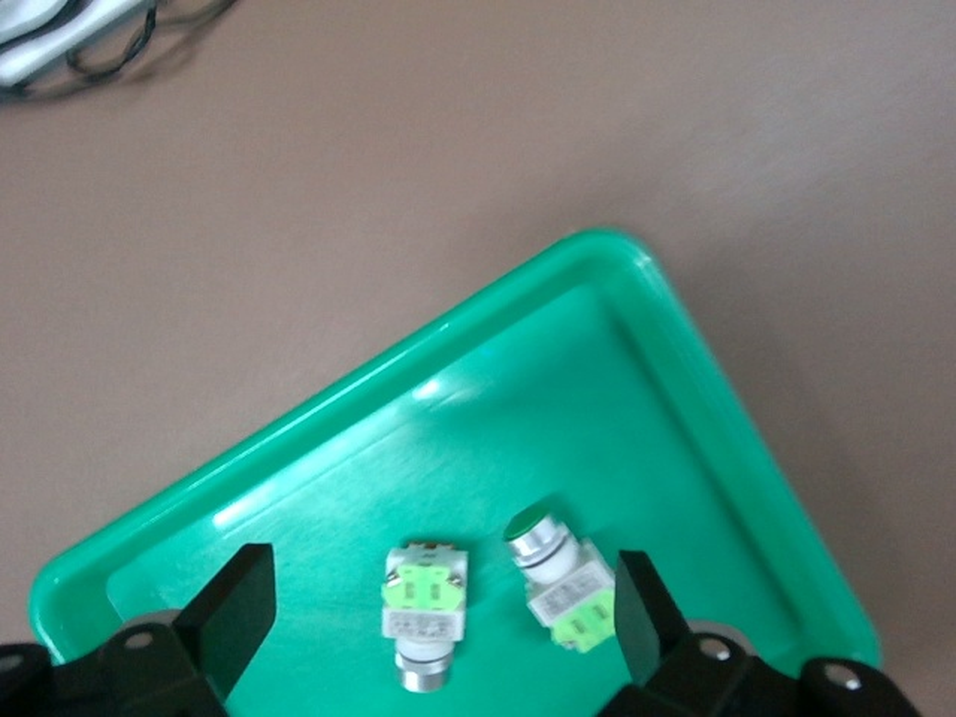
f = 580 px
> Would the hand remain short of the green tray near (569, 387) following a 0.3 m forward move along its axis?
Nope
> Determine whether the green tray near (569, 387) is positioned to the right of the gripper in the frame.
Yep
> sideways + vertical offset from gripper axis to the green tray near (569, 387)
Right: 0.052 m, then up: 0.041 m
